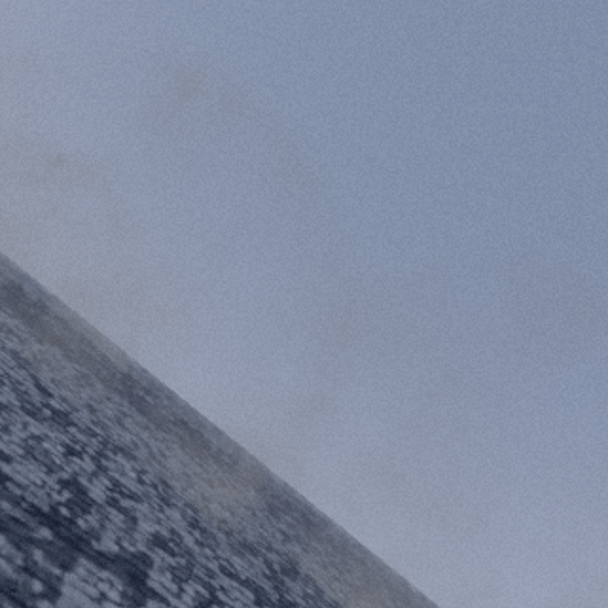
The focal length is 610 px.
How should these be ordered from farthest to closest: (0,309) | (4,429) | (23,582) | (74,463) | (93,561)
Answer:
1. (0,309)
2. (74,463)
3. (4,429)
4. (93,561)
5. (23,582)

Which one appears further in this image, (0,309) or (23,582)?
(0,309)

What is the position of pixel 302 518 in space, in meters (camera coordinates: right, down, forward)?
(-0.11, 4.24, 11.86)

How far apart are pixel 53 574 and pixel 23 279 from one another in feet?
20.9

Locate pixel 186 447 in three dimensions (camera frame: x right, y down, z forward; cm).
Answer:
(-214, 258, 1051)

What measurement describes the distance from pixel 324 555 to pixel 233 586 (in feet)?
11.8

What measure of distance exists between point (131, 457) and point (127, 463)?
8.7 inches

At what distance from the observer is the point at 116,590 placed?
6166mm

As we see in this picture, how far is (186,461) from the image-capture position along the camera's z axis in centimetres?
1006

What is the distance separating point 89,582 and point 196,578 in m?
1.82

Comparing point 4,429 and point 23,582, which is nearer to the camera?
point 23,582

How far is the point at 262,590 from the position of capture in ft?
27.8

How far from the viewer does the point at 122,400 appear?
10.1 meters

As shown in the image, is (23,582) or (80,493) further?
(80,493)

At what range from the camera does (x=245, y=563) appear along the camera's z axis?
8.73m

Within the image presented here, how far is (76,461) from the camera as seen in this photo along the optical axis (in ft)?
24.8

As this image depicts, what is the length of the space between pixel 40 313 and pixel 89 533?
4.97m

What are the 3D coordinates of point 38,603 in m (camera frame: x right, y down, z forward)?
(-2.44, 2.75, 5.23)

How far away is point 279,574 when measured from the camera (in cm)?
925

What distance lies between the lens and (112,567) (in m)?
6.42

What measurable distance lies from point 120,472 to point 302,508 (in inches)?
195

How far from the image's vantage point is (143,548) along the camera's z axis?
7122 mm

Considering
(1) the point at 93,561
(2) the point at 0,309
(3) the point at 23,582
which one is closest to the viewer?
(3) the point at 23,582
